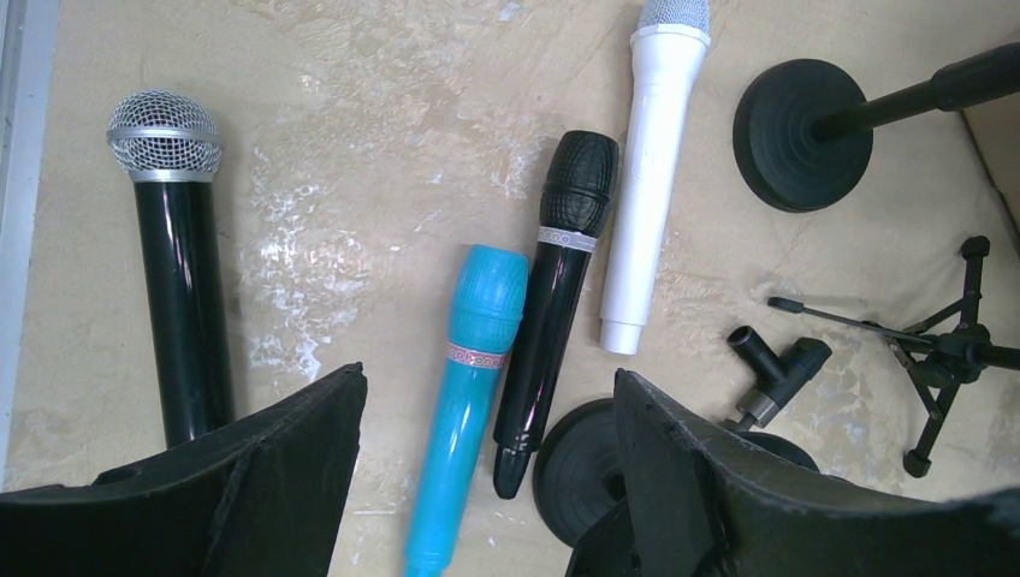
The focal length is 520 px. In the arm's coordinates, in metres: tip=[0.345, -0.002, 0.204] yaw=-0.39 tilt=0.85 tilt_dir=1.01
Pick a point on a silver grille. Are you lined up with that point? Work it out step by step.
Silver grille: pixel (164, 135)
Spot straight below the gripper: (448, 330)
Error right in the image ≈ -0.141 m
Error up in the image ≈ 0.098 m
Image right, in the arm's axes = (cos(yaw), sin(yaw)) = (cos(-0.39), sin(-0.39)) = (0.925, -0.380)
Image up, in the arm's axes = (-sin(yaw), cos(yaw)) = (0.380, 0.925)
Move = error right × image right + error up × image up = -0.141 × (0.925, -0.380) + 0.098 × (0.380, 0.925) = (-0.093, 0.144) m
New position = tip + move = (0.345, -0.002) + (-0.093, 0.144) = (0.252, 0.142) m
Length of the move = √((-0.093)² + 0.144²) = 0.171 m
Lined up (within 0.02 m)? 0.171 ≥ 0.02, so no
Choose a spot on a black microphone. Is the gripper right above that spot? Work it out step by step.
Black microphone: pixel (579, 186)
Spot straight below the gripper: (448, 330)
Error right in the image ≈ 0.075 m
Error up in the image ≈ 0.085 m
Image right, in the arm's axes = (cos(yaw), sin(yaw)) = (cos(-0.39), sin(-0.39)) = (0.925, -0.380)
Image up, in the arm's axes = (-sin(yaw), cos(yaw)) = (0.380, 0.925)
Move = error right × image right + error up × image up = 0.075 × (0.925, -0.380) + 0.085 × (0.380, 0.925) = (0.102, 0.050) m
New position = tip + move = (0.345, -0.002) + (0.102, 0.050) = (0.447, 0.048) m
Length of the move = √(0.102² + 0.050²) = 0.114 m
Lined up (within 0.02 m)? 0.114 ≥ 0.02, so no
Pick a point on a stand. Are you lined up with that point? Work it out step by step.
Stand: pixel (958, 351)
Spot straight below the gripper: (448, 330)
Error right in the image ≈ 0.337 m
Error up in the image ≈ -0.015 m
Image right, in the arm's axes = (cos(yaw), sin(yaw)) = (cos(-0.39), sin(-0.39)) = (0.925, -0.380)
Image up, in the arm's axes = (-sin(yaw), cos(yaw)) = (0.380, 0.925)
Move = error right × image right + error up × image up = 0.337 × (0.925, -0.380) + (-0.015) × (0.380, 0.925) = (0.306, -0.142) m
New position = tip + move = (0.345, -0.002) + (0.306, -0.142) = (0.651, -0.144) m
Length of the move = √(0.306² + (-0.142)²) = 0.337 m
Lined up (within 0.02 m)? 0.337 ≥ 0.02, so no
